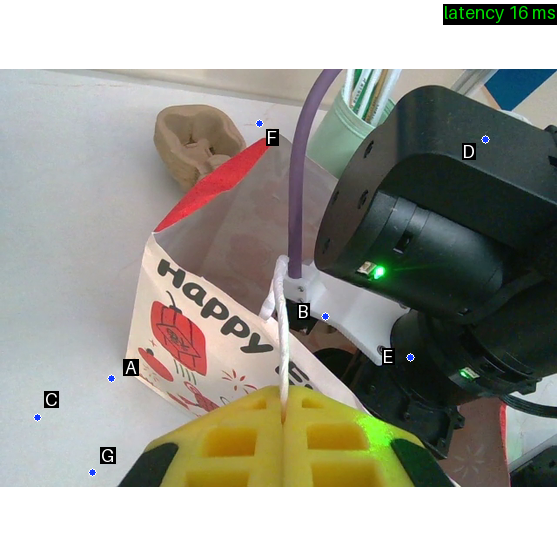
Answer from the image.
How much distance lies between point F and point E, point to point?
55.6 centimeters
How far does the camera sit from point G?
30.9 centimeters
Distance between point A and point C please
6.7 centimeters
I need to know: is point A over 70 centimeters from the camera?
No
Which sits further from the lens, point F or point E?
Point F
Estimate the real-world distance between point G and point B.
27.9 centimeters
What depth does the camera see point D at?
9.5 centimeters
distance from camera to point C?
31.1 centimeters
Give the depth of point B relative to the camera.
18.5 centimeters
